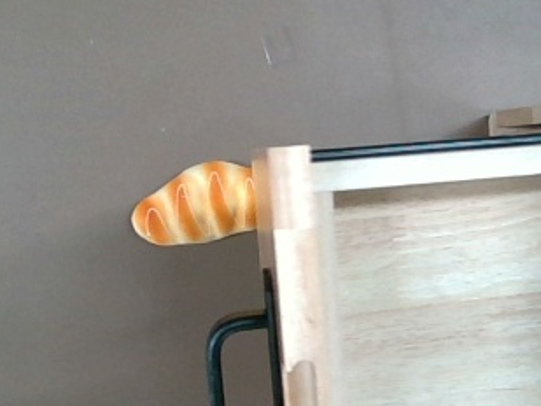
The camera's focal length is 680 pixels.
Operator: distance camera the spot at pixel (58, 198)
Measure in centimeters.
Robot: About 57.1 centimeters.
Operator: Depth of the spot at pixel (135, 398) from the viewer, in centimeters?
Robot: About 58.6 centimeters.
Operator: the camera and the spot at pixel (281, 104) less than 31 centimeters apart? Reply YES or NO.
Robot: NO.
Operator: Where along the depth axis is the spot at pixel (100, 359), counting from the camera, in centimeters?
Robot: About 58.2 centimeters.
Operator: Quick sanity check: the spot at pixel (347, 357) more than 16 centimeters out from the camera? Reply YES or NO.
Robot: YES.
